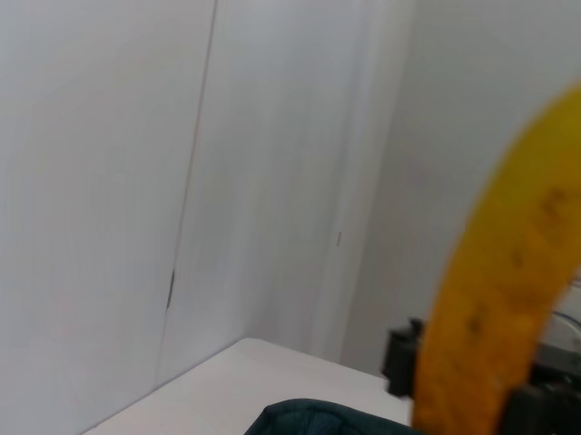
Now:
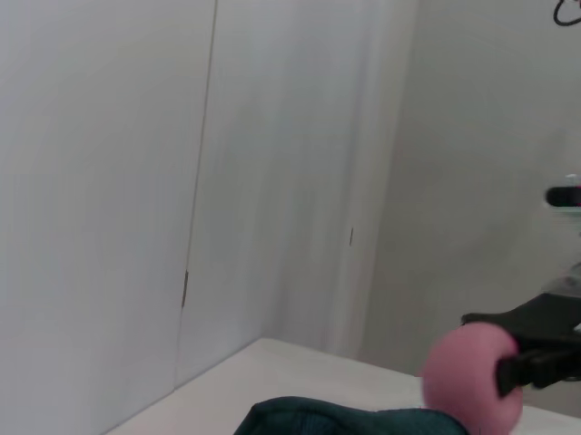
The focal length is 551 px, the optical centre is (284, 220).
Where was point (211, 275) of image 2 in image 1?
[199, 275]
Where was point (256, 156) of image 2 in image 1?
[250, 156]
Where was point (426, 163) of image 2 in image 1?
[416, 168]
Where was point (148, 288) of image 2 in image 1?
[134, 287]
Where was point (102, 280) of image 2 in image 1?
[88, 278]
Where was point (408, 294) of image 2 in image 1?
[392, 298]
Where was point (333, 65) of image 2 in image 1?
[331, 67]
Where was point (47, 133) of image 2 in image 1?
[39, 126]
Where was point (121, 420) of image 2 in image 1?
[100, 419]
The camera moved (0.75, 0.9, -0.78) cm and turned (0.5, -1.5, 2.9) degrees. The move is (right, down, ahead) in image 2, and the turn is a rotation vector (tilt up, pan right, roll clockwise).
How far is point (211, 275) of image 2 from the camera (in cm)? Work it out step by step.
Match in image 1: (199, 275)
Lens distortion: small
Corrected for the turn = (199, 275) rotated by (-0.5, 1.5, -2.9) degrees = (217, 284)
Shift in y = 284 - 275 = 9 px, too small to triangulate
Depth ≈ 67.6 cm
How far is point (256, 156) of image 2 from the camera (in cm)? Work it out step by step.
Match in image 1: (250, 156)
Lens distortion: small
Corrected for the turn = (250, 156) rotated by (-0.5, 1.5, -2.9) degrees = (261, 162)
Shift in y = 162 - 156 = 6 px, too small to triangulate
Depth ≈ 73.1 cm
